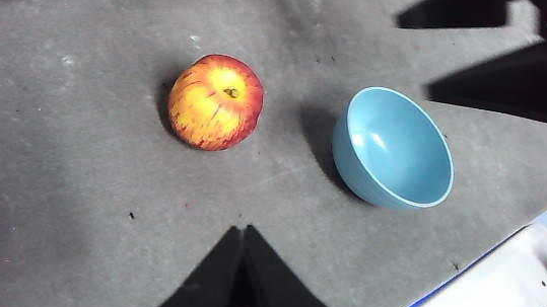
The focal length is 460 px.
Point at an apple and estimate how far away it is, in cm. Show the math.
Location: (216, 95)
Opposite edges: (197, 147), (233, 58)
Apparent size = sqrt((233 - 197)^2 + (147 - 58)^2) = 96 px
True size ≈ 7.8 cm
Depth = focal length * true size / apparent size = 460 * 7.8 / 96 = 37.4 cm
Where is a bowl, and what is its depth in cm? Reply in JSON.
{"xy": [392, 156], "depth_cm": 48.2}
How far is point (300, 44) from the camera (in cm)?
52.3
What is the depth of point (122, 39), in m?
0.413
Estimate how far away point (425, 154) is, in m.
0.464
